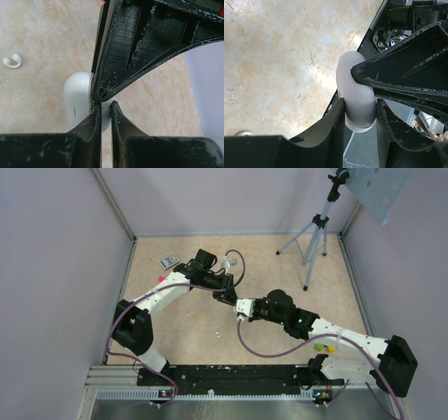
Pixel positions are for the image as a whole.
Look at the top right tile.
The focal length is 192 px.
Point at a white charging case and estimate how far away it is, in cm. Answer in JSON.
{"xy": [353, 83], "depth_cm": 14.0}
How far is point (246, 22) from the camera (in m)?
0.236
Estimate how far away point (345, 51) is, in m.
0.401
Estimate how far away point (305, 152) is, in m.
0.043
